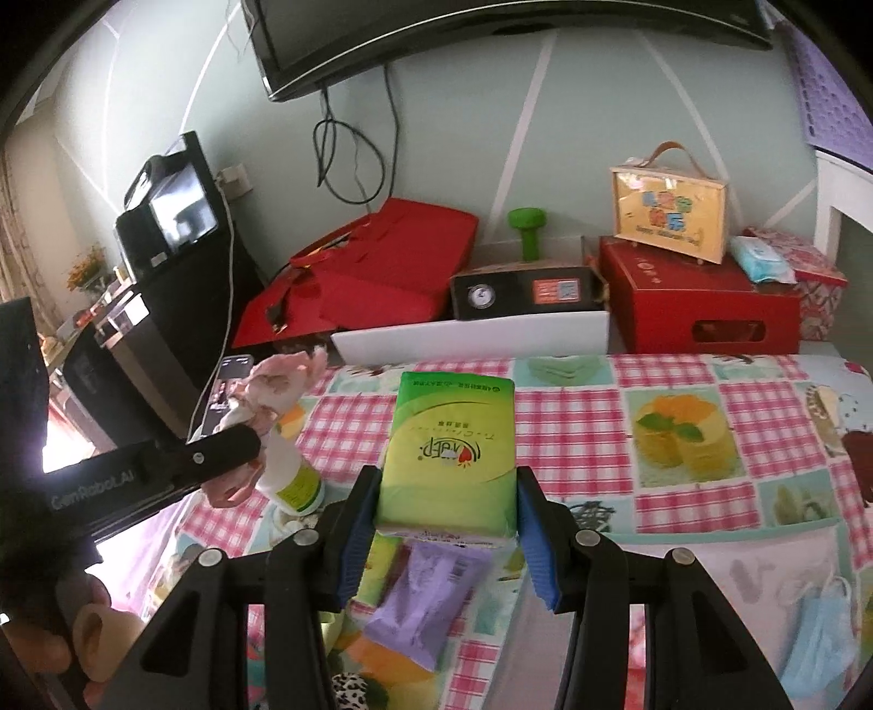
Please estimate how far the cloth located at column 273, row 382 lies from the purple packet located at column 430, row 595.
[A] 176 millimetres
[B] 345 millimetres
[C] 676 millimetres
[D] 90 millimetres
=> A
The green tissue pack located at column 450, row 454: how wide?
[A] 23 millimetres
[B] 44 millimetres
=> B
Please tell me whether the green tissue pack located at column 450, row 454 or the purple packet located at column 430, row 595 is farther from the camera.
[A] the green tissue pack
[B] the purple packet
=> B
